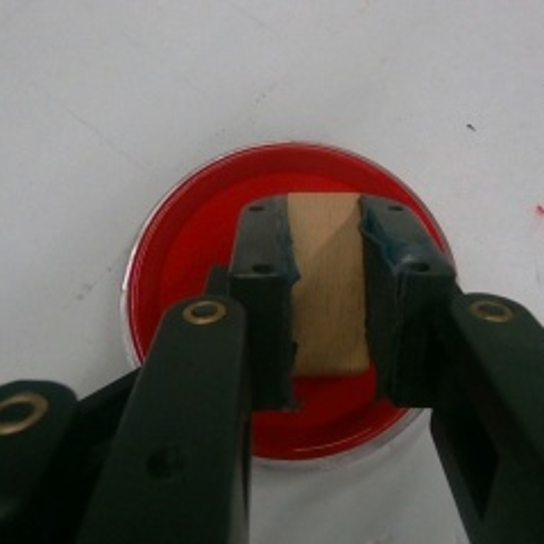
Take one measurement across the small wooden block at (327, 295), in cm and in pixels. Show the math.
True size ≈ 3.7 cm
Opposite edges: (322, 194), (332, 373)
Size in pixels = √((332 − 322)² + (373 − 194)²) = 179 px
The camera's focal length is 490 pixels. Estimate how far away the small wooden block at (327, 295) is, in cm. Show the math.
Depth = focal length × true size / size in pixels = 490 × 3.7 / 179 = 10.1 cm
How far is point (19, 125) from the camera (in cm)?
14.2
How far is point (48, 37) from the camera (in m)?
0.151
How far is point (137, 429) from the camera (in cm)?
5.5
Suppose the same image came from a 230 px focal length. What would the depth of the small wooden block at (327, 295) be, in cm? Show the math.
Depth = focal length × true size / size in pixels = 230 × 3.7 / 179 = 4.8 cm
